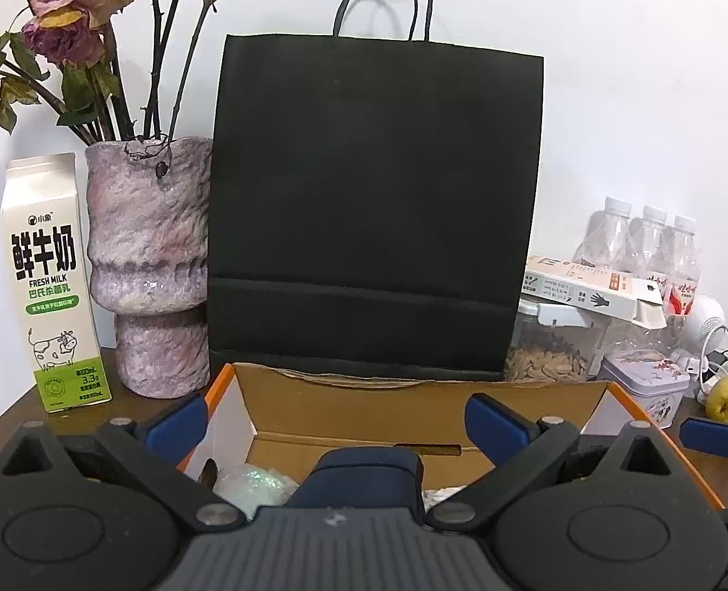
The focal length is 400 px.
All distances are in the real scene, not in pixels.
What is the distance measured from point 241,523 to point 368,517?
21 mm

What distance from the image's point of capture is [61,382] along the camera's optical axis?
287mm

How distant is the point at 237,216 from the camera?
0.970 feet

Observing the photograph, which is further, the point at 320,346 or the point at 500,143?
the point at 320,346

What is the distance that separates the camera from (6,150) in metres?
0.36

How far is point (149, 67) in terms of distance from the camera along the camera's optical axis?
34.6 centimetres

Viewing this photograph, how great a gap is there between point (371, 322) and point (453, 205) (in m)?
0.11

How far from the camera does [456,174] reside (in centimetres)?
28.5

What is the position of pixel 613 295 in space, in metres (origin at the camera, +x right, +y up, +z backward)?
(0.210, 0.000, -0.293)

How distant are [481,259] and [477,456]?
16.4cm

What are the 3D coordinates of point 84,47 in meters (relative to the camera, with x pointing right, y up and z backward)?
(-0.184, 0.169, -0.183)

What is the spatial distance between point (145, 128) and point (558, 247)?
42.8cm

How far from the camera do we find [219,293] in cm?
31.1

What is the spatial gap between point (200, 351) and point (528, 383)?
0.966ft

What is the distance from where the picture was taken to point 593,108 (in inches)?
14.46

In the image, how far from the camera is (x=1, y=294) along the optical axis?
0.42 metres

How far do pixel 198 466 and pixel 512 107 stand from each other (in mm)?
321

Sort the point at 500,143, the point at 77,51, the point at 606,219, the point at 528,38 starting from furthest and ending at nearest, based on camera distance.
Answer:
1. the point at 606,219
2. the point at 528,38
3. the point at 500,143
4. the point at 77,51

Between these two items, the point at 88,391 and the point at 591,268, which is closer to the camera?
the point at 88,391

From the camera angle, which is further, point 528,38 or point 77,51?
point 528,38

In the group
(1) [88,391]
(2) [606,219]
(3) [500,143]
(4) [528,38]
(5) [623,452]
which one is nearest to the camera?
(5) [623,452]

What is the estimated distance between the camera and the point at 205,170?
0.30 metres

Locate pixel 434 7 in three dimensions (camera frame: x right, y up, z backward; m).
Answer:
(0.078, 0.297, -0.335)
